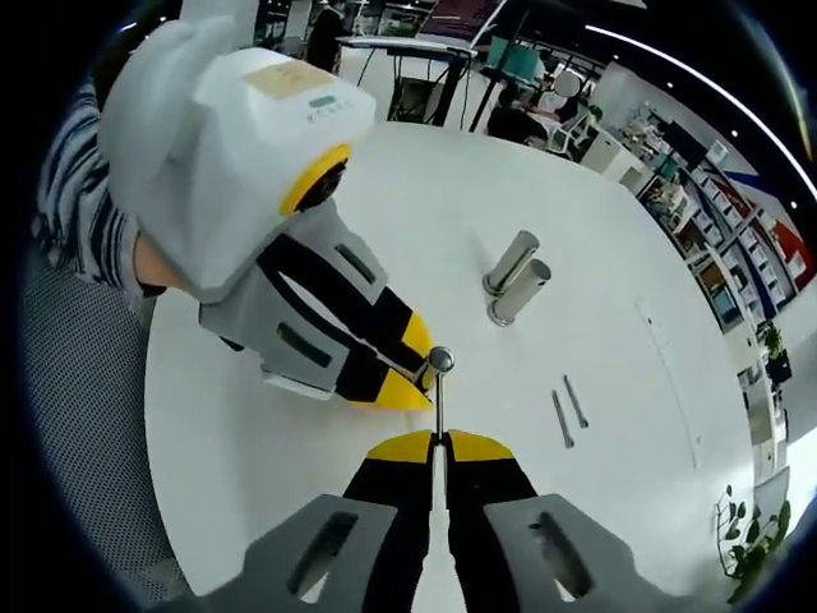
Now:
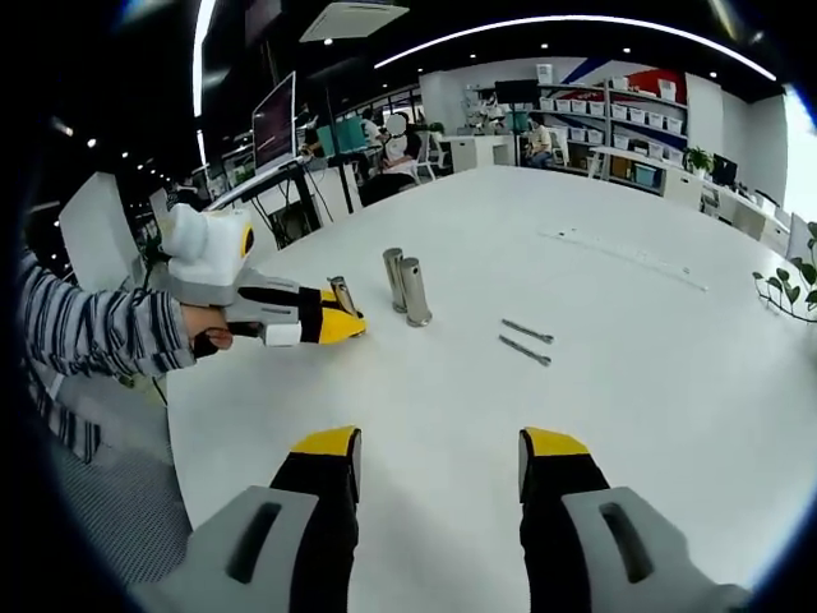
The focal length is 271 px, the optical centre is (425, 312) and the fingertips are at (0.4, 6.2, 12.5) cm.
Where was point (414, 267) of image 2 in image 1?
[543, 280]
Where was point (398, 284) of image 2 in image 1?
[513, 274]
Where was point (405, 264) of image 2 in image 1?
[535, 268]
